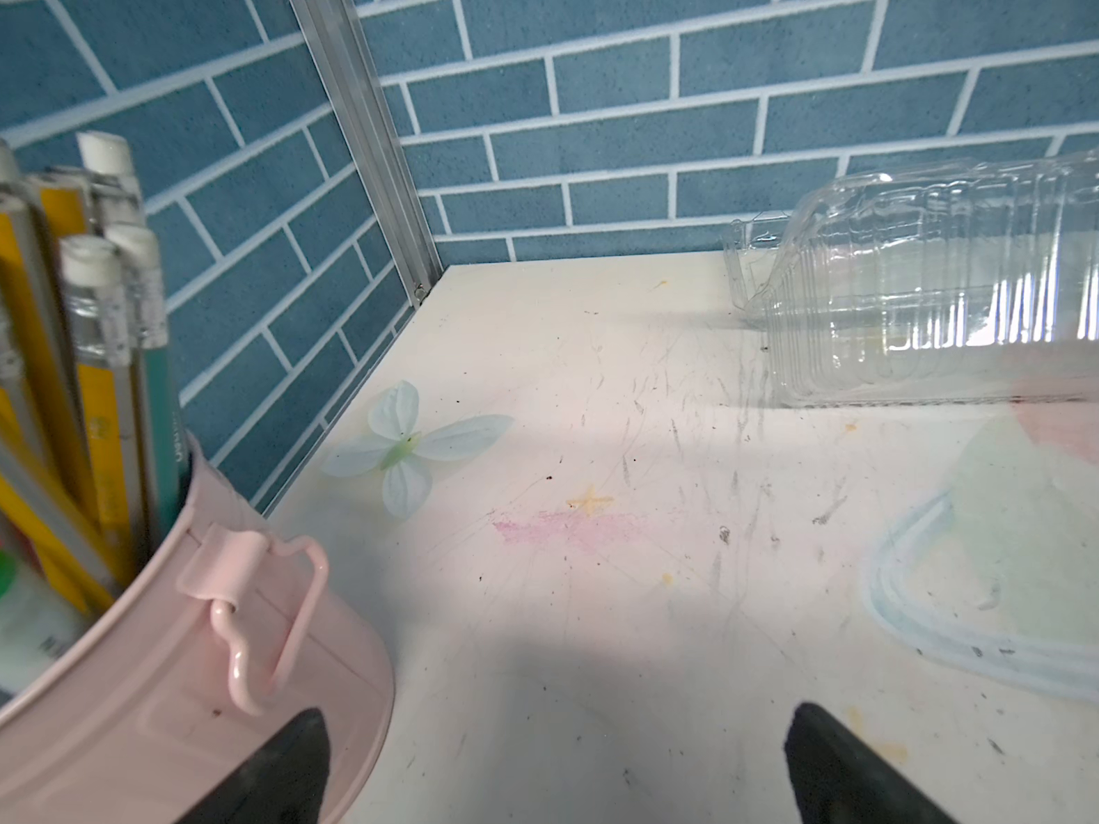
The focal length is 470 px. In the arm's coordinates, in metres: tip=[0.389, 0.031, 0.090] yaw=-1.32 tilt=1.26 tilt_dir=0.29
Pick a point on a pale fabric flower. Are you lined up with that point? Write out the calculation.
Pale fabric flower: pixel (412, 450)
Where the gripper would land if lowered vertically: (596, 798)
Error right in the picture: about -0.102 m
Error up in the picture: about 0.165 m
Picture right, in the arm's axes = (cos(yaw), sin(yaw)) = (cos(-1.32), sin(-1.32)) = (0.248, -0.969)
Picture up, in the arm's axes = (-sin(yaw), cos(yaw)) = (0.969, 0.248)
Move = error right * picture right + error up * picture up = -0.102 * (0.248, -0.969) + 0.165 * (0.969, 0.248) = (0.135, 0.140) m
New position = tip + move = (0.389, 0.031) + (0.135, 0.140) = (0.524, 0.171) m
Length of the move = sqrt(0.135^2 + 0.140^2) = 0.194 m
Lined up (within 0.02 m)? 0.194 >= 0.02, so no
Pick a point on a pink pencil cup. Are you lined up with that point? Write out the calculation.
Pink pencil cup: pixel (157, 685)
Where the gripper would land if lowered vertically: (596, 798)
Error right in the picture: about -0.085 m
Error up in the picture: about 0.004 m
Picture right, in the arm's axes = (cos(yaw), sin(yaw)) = (cos(-1.32), sin(-1.32)) = (0.248, -0.969)
Picture up, in the arm's axes = (-sin(yaw), cos(yaw)) = (0.969, 0.248)
Move = error right * picture right + error up * picture up = -0.085 * (0.248, -0.969) + 0.004 * (0.969, 0.248) = (-0.017, 0.083) m
New position = tip + move = (0.389, 0.031) + (-0.017, 0.083) = (0.372, 0.114) m
Length of the move = sqrt((-0.017)^2 + 0.083^2) = 0.085 m
Lined up (within 0.02 m)? 0.085 >= 0.02, so no
